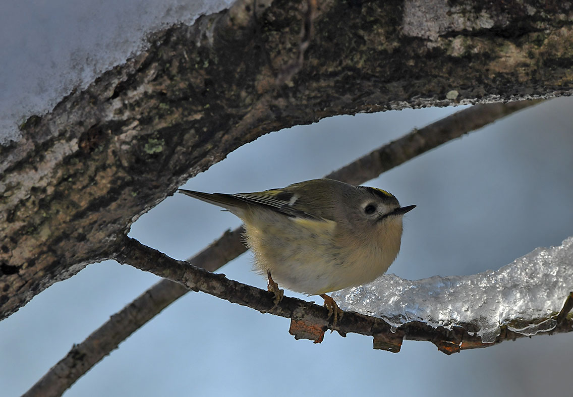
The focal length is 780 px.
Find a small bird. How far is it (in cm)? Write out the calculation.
Position in the image: (318, 233)
Edges: (178, 190), (399, 244)
Size in pixels = √((399 - 178)² + (244 - 190)²) = 228 px
Physical size ≈ 7.8 cm
Distance from the camera = focal length · physical size / size in pixels = 780 · 7.8 / 228 = 26.7 cm
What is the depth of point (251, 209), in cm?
27.8
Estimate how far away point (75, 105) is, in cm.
18.0
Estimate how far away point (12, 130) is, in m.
0.18
